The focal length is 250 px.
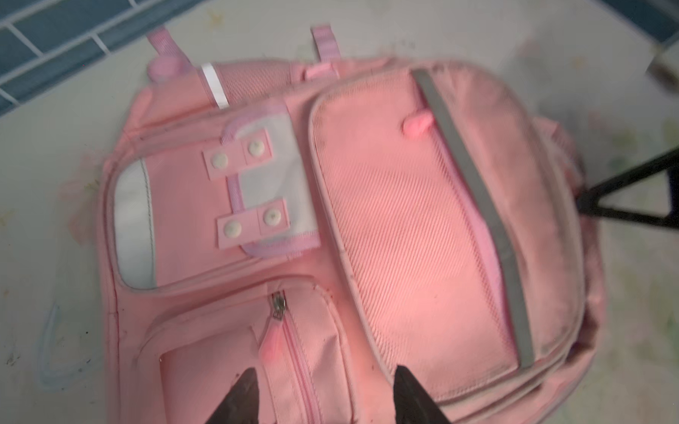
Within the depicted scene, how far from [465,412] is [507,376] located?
0.123 feet

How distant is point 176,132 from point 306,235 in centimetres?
15.3

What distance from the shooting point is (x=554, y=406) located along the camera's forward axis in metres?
0.218

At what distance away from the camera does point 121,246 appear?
0.196m

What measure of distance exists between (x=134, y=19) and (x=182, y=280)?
362 mm

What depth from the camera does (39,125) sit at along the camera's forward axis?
28.1 cm

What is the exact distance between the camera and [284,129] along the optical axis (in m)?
0.231

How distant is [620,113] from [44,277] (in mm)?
717

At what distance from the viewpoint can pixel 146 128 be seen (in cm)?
23.6

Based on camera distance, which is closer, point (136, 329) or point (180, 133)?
point (136, 329)

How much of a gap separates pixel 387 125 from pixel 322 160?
0.064 meters

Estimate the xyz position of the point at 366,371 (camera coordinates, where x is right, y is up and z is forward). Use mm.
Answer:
(19, -108, 178)

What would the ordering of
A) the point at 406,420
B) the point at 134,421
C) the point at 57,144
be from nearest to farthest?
1. the point at 406,420
2. the point at 134,421
3. the point at 57,144

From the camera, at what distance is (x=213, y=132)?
235mm

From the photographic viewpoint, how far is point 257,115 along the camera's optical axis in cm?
23.6

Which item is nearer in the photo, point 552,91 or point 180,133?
point 180,133

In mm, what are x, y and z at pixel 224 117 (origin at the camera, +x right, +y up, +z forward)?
(-110, 83, 241)

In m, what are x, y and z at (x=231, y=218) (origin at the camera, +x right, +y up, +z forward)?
(-0.090, -0.006, 0.205)

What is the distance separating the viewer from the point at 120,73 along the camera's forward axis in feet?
1.032

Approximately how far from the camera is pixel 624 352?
27.0cm

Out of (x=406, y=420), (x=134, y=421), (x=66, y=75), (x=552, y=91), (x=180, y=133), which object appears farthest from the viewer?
(x=552, y=91)

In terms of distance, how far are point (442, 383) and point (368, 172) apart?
0.498 feet

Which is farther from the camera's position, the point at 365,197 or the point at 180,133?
the point at 180,133
